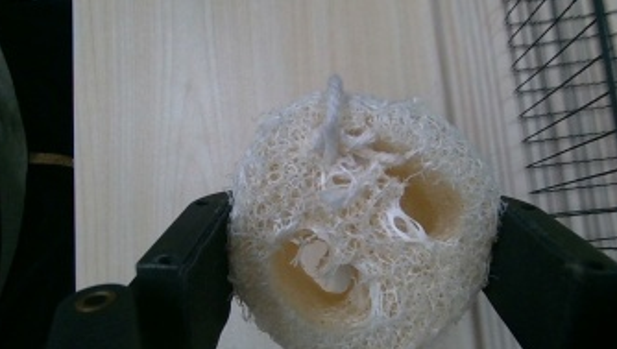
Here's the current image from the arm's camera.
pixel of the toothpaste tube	Not in frame.
